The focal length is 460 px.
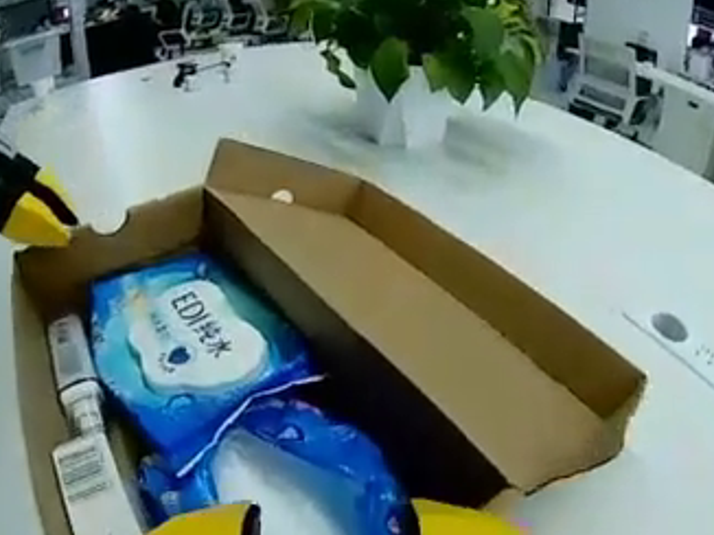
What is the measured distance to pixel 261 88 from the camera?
3.198ft

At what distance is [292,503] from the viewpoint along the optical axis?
177mm

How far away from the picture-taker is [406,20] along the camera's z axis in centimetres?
51.8

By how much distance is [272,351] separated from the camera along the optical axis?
25.8 centimetres

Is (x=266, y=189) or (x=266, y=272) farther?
(x=266, y=189)

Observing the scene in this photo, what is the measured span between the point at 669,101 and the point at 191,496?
3.165 metres

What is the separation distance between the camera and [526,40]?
54.9 centimetres

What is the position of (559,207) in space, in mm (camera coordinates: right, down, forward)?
(252, -78, 534)

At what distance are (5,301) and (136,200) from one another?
8.25 inches

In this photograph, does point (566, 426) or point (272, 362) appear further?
point (272, 362)

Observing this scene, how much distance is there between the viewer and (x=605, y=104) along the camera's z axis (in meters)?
2.720

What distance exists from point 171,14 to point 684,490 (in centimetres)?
610.9

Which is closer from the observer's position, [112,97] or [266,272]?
[266,272]

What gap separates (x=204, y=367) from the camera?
24.6cm

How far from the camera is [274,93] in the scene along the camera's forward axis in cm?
93.7

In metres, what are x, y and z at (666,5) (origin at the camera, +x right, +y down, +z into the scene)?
(3.470, -2.974, 3.651)

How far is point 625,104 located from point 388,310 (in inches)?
124.28

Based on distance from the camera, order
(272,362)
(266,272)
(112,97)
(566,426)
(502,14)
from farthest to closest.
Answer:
1. (112,97)
2. (502,14)
3. (266,272)
4. (272,362)
5. (566,426)

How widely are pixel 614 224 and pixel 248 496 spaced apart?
1.697 feet

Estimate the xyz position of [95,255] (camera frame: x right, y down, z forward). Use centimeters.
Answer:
(-18.7, -1.2, 29.4)

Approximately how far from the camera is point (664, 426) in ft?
0.865

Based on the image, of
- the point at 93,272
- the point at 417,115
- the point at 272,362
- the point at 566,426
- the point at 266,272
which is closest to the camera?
the point at 566,426

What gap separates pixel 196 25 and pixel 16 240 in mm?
5986
